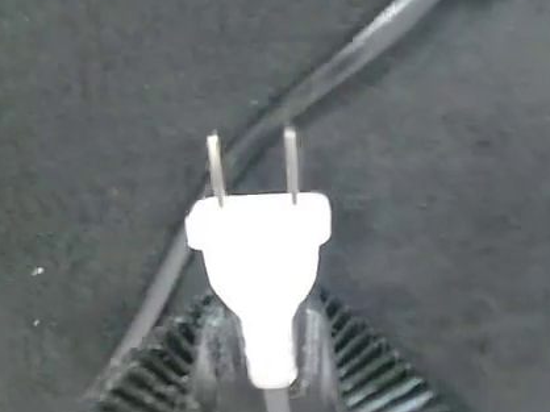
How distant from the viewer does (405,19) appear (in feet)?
0.359

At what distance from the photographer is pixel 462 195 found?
12.4cm

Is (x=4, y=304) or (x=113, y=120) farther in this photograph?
(x=4, y=304)

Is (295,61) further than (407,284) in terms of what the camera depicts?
No

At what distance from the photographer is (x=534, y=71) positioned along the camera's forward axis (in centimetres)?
11.2

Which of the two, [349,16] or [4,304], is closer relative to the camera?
[349,16]

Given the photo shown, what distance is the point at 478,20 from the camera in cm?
10.8

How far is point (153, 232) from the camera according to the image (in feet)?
0.439

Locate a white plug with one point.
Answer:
(258, 244)

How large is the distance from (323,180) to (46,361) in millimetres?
86

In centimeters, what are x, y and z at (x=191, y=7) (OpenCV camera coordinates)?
(-1.5, -3.6, 11.2)

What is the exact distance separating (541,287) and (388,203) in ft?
0.135

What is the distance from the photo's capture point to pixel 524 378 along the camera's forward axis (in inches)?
5.70

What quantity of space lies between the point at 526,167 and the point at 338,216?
0.040 m

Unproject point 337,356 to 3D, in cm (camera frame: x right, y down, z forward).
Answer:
(1.1, 2.7, 10.5)

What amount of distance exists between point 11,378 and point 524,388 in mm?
131

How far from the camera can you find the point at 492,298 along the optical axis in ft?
0.442

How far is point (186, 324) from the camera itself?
0.373 ft
